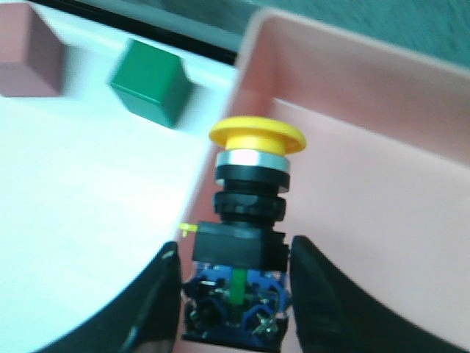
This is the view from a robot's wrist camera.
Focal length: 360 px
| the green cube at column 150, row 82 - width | 6.8 cm |
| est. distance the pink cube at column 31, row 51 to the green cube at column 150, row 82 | 10.9 cm |
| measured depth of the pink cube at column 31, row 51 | 31.4 cm |
